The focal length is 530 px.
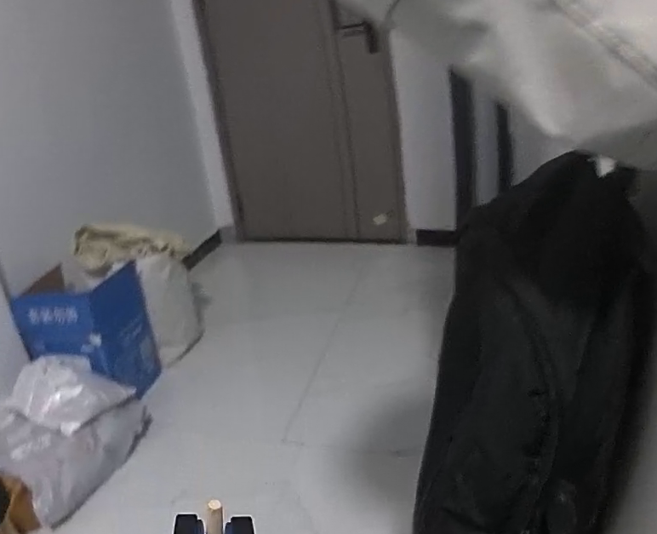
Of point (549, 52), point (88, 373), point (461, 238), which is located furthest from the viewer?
point (88, 373)

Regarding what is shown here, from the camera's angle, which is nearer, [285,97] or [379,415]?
[379,415]

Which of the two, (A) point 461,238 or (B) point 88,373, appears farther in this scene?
(B) point 88,373

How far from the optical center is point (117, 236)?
58.97 inches

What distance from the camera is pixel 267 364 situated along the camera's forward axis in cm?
156.0

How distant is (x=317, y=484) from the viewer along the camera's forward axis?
1073mm

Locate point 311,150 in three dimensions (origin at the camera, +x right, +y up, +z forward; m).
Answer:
(-0.061, 0.551, 2.445)

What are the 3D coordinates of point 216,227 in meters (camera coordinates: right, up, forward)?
(-0.554, 0.205, 2.620)

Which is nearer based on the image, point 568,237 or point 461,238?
point 568,237

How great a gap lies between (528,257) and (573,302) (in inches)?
1.75

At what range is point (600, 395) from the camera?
294mm

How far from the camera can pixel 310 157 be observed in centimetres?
246.0

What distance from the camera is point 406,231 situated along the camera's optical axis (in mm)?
2491

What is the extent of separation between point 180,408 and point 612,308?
126.8 centimetres

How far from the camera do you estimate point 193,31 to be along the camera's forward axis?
7.392ft

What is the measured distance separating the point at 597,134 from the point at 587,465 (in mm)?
213

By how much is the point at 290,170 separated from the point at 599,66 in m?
2.358

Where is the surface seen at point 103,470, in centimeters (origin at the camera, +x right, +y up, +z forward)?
(-51.8, -46.3, 107.0)

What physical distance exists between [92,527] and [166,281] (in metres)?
0.759

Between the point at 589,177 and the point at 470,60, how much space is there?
0.164 m

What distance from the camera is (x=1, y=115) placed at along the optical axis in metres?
1.238

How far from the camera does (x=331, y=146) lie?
2.416 metres

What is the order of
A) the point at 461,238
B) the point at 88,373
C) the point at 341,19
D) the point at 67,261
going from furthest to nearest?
the point at 341,19, the point at 67,261, the point at 88,373, the point at 461,238
